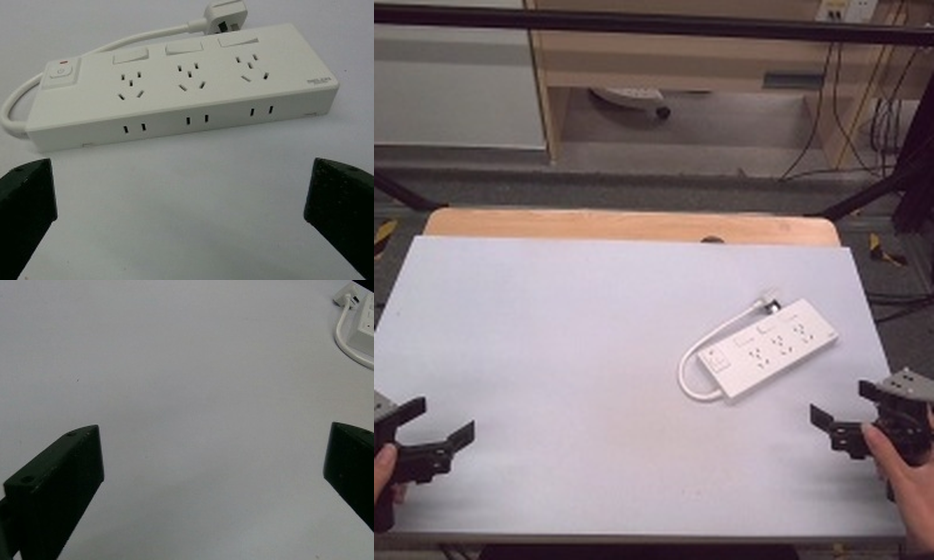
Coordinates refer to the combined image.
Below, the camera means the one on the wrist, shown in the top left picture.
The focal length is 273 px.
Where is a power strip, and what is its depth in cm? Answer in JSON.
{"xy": [184, 81], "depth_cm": 19.5}
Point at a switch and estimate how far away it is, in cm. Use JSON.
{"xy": [60, 70], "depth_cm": 22.3}
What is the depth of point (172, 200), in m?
0.17
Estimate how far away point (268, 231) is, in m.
0.14
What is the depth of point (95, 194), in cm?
17.5
